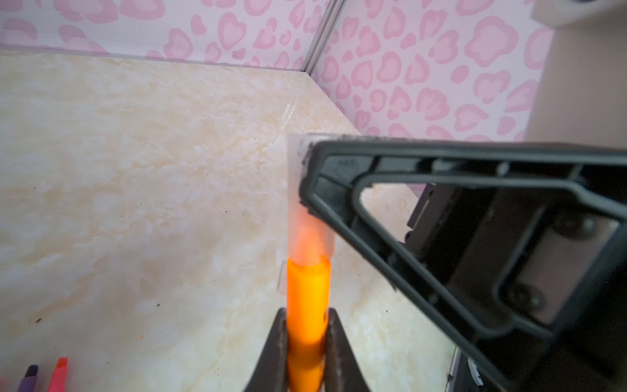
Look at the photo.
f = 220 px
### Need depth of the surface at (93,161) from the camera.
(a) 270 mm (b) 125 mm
(a) 270 mm

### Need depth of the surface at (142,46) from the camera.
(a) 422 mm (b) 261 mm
(a) 422 mm

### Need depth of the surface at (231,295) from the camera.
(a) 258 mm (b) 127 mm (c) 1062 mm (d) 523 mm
(a) 258 mm

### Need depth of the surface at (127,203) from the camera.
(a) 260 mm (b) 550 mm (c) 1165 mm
(a) 260 mm

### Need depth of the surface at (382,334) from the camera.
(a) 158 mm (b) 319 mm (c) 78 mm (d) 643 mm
(b) 319 mm

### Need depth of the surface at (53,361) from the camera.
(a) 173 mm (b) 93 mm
(a) 173 mm

